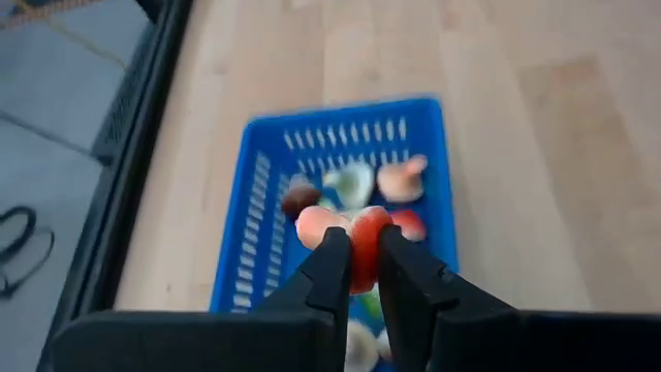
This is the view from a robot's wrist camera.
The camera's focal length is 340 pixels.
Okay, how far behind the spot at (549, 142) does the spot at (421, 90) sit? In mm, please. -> 41 mm
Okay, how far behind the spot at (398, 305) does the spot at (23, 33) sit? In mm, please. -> 2186 mm
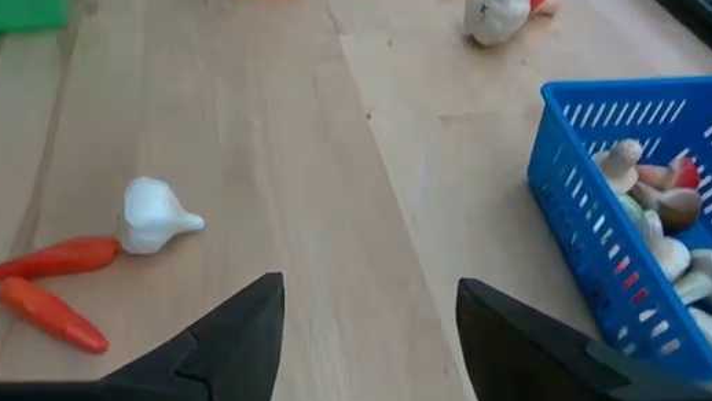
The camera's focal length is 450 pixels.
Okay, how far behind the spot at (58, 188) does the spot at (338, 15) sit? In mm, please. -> 127 mm
